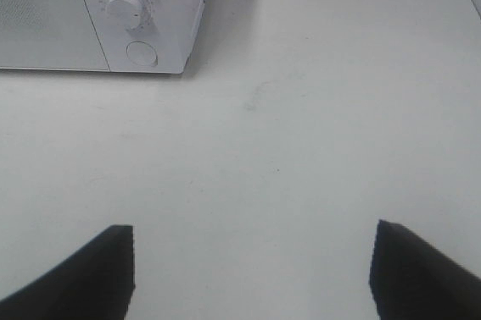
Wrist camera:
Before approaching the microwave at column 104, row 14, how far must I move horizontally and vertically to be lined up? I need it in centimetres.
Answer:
Left by 15.5 cm, up by 3.8 cm.
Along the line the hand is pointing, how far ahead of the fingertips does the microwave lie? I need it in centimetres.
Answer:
39.2 cm.
